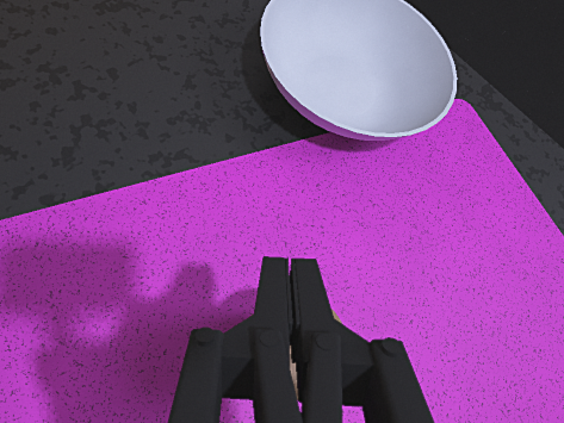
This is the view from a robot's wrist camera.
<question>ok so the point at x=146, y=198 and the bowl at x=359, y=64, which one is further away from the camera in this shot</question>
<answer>It would be the bowl at x=359, y=64.</answer>
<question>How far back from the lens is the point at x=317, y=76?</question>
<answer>Around 13.0 inches.</answer>
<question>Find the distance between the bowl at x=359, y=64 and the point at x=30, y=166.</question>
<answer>About 10.9 inches.</answer>
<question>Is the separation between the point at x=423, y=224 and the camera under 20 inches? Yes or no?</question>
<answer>Yes</answer>
